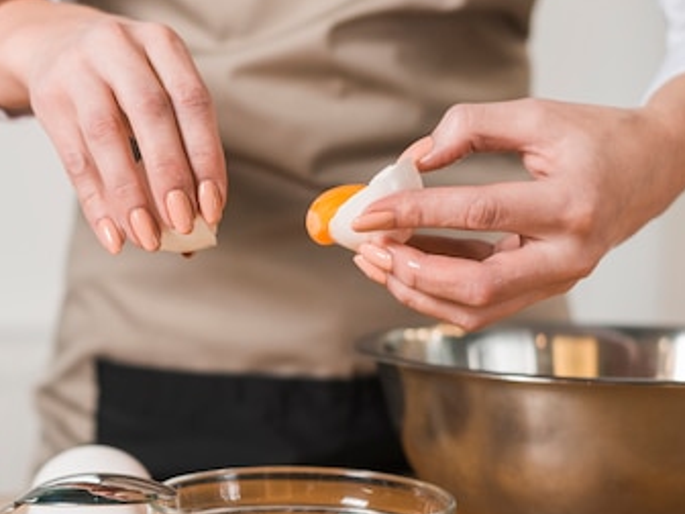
Question: Length of the cracked eggshell located at (367, 196)?
A. 2 centimeters B. 3 centimeters C. 4 centimeters D. 1 centimeter
Answer: C.

